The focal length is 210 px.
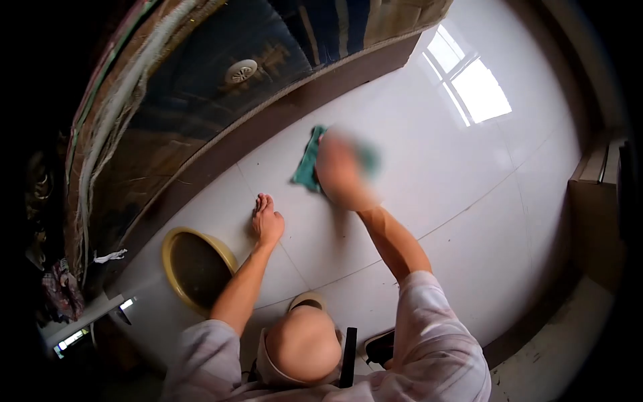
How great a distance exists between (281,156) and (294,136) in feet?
0.221

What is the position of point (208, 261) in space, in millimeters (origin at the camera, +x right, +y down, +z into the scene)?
(-365, 221, 567)

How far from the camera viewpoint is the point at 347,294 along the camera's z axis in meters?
0.579

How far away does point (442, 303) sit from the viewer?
0.799 ft

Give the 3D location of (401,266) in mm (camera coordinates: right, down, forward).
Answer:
(149, 136, 344)

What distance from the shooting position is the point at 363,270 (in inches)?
22.48

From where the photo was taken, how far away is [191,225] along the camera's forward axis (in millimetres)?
612

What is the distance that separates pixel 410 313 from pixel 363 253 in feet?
0.996

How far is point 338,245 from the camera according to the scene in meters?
0.561

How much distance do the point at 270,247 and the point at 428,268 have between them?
1.134ft

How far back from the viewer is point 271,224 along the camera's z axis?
1.590 feet

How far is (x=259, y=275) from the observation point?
409 millimetres

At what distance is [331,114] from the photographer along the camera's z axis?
0.549 metres

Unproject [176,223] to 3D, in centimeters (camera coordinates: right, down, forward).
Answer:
(-54.5, 11.0, 62.9)

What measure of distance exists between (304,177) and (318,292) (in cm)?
35.6

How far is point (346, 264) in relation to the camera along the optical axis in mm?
565
